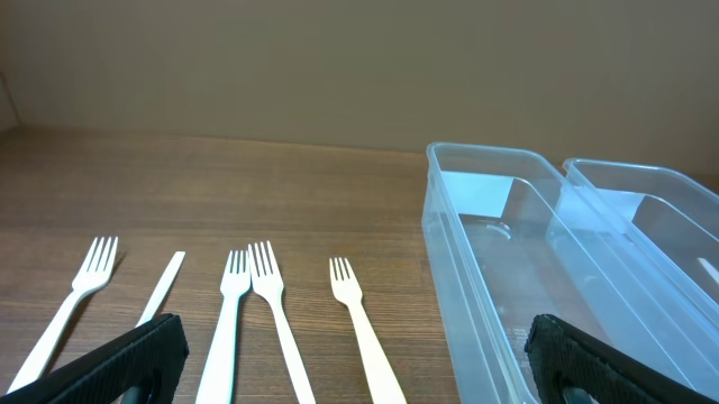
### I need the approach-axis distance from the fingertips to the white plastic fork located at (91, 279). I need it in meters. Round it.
0.19 meters.

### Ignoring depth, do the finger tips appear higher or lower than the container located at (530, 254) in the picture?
Lower.

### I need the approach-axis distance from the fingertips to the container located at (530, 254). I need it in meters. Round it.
0.27 meters.

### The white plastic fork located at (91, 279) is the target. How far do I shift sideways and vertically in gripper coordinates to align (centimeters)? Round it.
24 centimeters to the left, 13 centimeters down.

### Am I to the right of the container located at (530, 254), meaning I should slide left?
No.

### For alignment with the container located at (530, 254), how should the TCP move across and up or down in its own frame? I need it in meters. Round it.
0.19 meters to the right, 0.16 meters down.

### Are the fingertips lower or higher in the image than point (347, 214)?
Lower.

